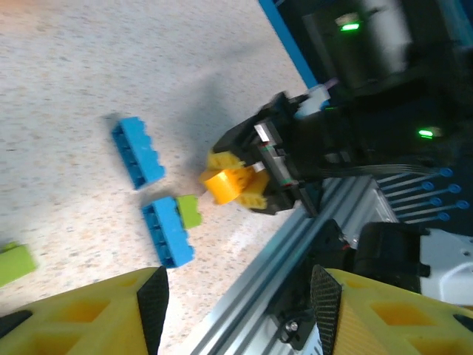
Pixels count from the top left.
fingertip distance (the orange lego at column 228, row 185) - 19 cm.
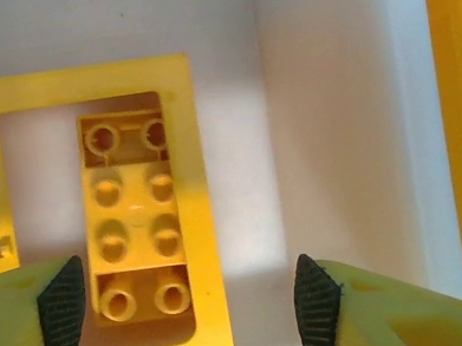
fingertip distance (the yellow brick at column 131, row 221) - 4 cm.
